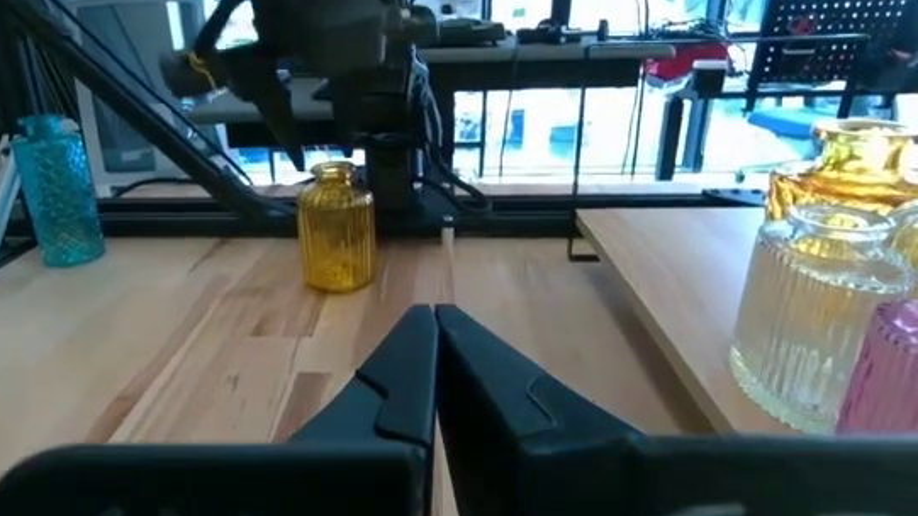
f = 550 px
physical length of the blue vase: 0.137 m
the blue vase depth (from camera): 0.482 m
